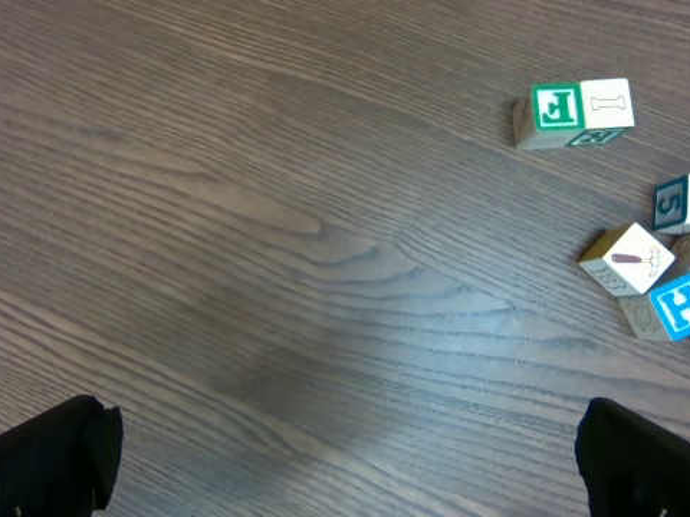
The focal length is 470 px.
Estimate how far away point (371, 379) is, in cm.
28.7
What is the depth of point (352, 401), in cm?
28.5
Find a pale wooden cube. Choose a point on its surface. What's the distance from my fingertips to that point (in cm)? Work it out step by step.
Where the fingertips would meet: at (326, 425), depth ≈ 9.5 cm
Pale wooden cube: at (627, 259), depth ≈ 26.5 cm
Forward = object depth - fingertip depth = 26.5 - 9.5 = 17.0 cm
Right of the fingertips ≈ 17.1 cm
Down from the fingertips ≈ -3.5 cm
Straight-line distance = √(forward² + right² + down²) = √(17.0² + 17.1² + (-3.5)²) = 24.4 cm
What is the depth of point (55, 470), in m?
0.079
